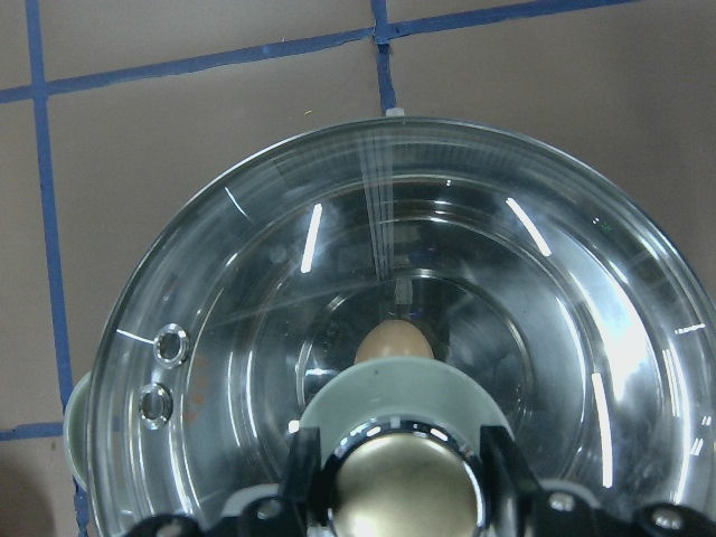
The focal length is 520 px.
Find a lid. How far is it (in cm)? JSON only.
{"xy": [299, 215], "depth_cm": 22.8}
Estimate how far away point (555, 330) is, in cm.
25.8
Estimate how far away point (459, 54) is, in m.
0.34
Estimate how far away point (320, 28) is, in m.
0.35
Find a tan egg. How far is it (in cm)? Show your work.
Pixel: (394, 338)
Edge pixels: (361, 342), (425, 337)
Apparent span = sqrt((425 - 361)^2 + (342 - 337)^2) = 64 px
Physical span ≈ 3.2 cm
Depth = focal length * physical span / apparent span = 520 * 3.2 / 64 = 26.0 cm
